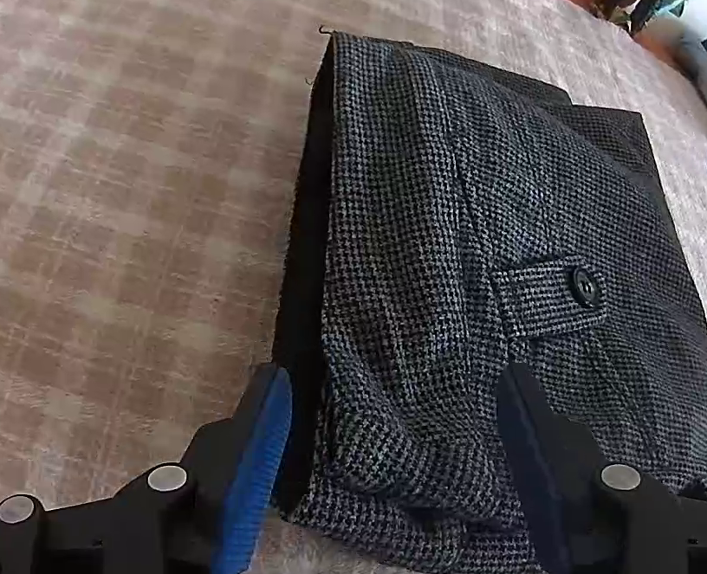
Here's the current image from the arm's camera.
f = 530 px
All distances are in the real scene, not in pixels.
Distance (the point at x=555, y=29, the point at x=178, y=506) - 500 millimetres.
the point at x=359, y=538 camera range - 129 millimetres.
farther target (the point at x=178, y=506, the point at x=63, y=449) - The point at x=63, y=449.
